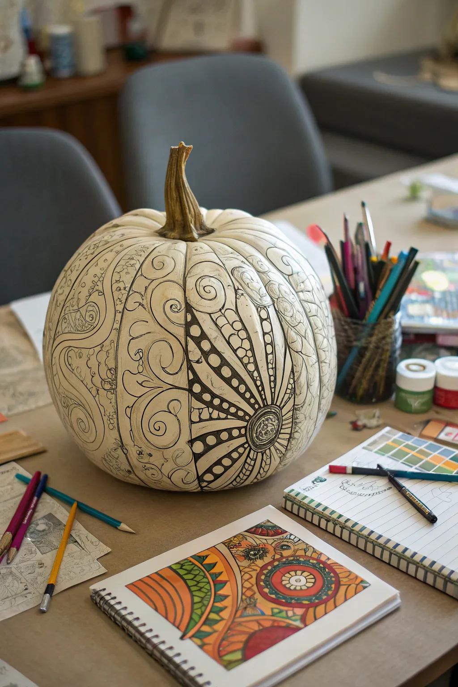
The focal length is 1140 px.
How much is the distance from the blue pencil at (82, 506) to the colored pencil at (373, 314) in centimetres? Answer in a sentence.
That's roughly 38.0 cm.
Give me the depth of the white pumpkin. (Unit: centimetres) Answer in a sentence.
It's about 103.4 cm away.
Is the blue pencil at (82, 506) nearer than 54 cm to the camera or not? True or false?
false
